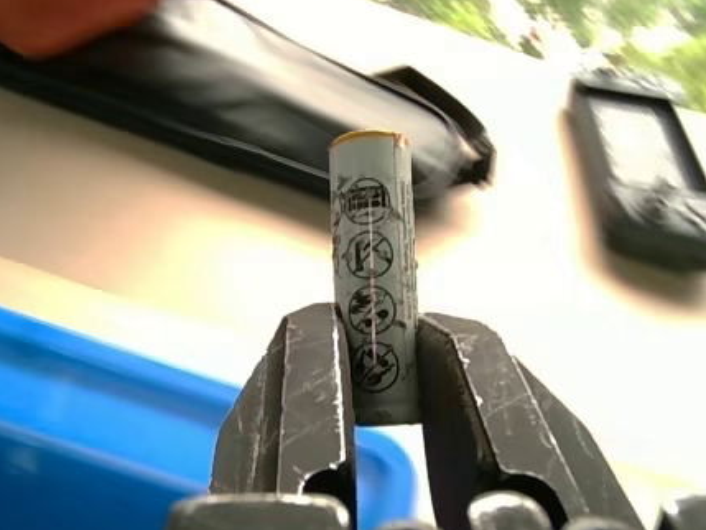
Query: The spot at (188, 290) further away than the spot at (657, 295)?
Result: no
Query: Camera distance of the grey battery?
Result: 10.0cm
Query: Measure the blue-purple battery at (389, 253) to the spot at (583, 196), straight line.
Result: no blue-purple battery in view
